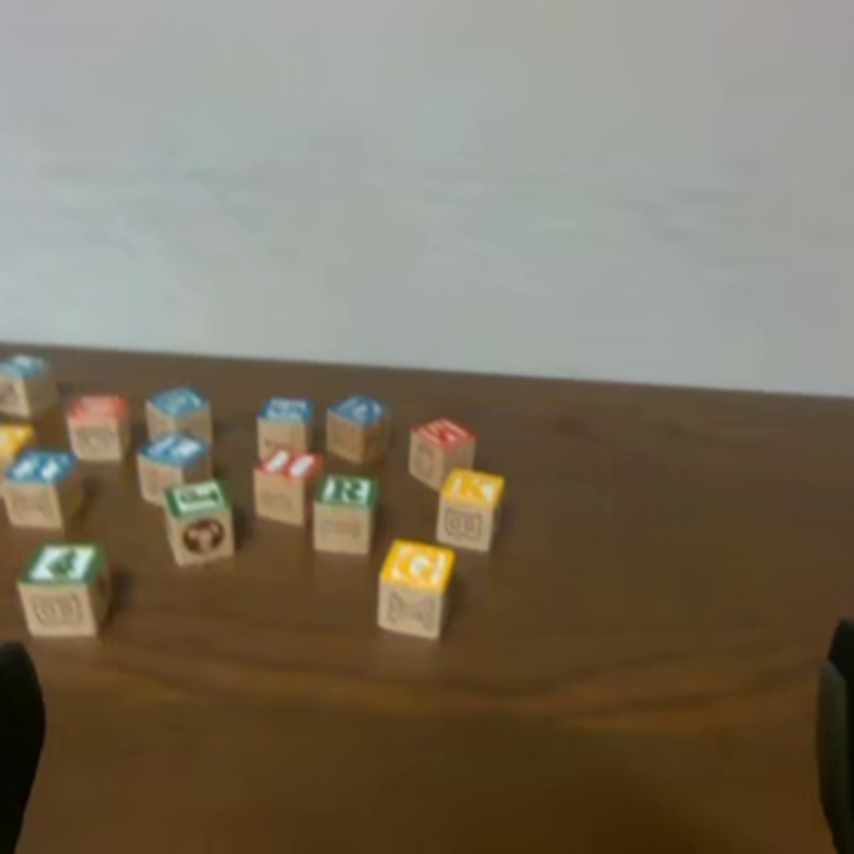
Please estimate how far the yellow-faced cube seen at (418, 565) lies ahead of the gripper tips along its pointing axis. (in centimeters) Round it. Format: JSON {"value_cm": 22}
